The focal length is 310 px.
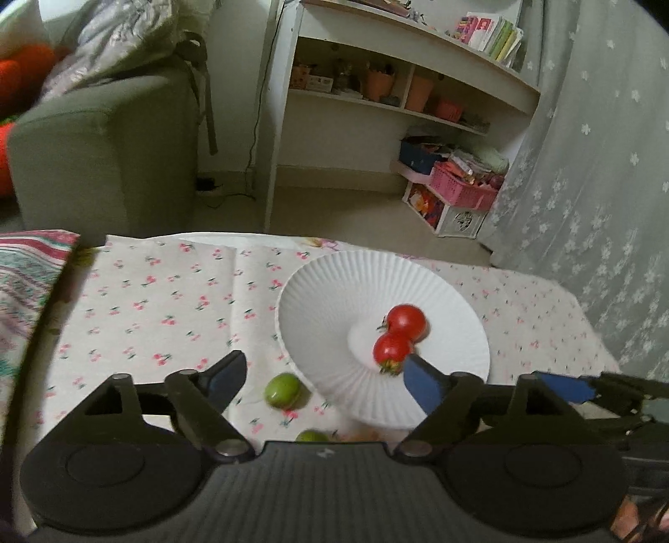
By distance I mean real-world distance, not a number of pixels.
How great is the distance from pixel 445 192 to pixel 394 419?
111.6cm

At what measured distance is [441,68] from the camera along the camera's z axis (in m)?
0.706

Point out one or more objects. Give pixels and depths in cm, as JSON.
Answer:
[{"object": "white ribbed plate", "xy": [335, 293], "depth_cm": 32.3}, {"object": "green fruit", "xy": [283, 391], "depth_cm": 23.5}]

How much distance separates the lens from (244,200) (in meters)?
1.135

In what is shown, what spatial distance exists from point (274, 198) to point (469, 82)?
84.5 cm

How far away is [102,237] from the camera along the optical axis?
32.9cm

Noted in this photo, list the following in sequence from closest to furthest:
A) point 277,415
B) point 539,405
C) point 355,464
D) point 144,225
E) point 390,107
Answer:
point 355,464 → point 539,405 → point 277,415 → point 144,225 → point 390,107

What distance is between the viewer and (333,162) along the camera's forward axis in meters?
1.284

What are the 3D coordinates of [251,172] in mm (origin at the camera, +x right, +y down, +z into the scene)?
(-269, -414, 1058)

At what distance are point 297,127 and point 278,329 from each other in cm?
110.9

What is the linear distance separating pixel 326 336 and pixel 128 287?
0.743 ft

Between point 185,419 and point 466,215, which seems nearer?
point 185,419

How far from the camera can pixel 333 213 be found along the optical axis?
47.37 inches

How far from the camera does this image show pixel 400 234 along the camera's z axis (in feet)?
3.874

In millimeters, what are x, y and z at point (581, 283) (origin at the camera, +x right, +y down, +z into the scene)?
(804, -9, 730)

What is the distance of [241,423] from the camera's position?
0.745ft

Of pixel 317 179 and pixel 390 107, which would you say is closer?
pixel 390 107

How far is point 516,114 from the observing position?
3.095 feet
